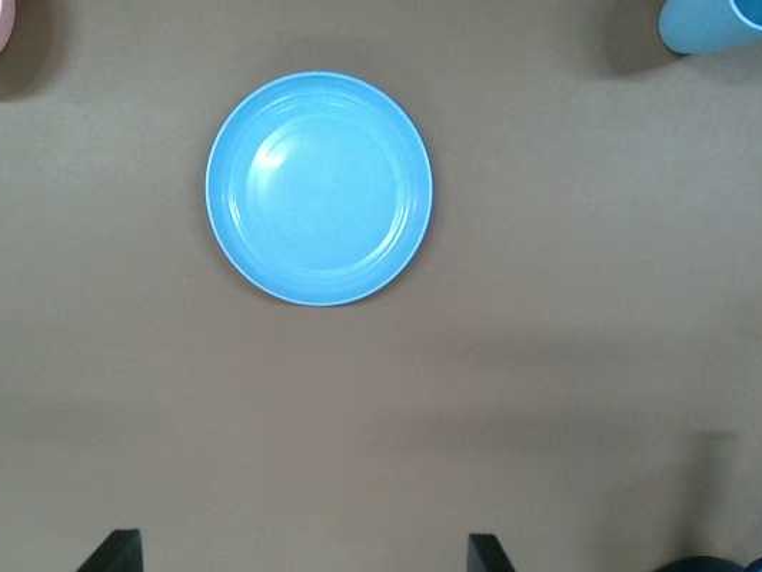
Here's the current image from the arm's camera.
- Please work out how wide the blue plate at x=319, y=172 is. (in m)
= 0.198
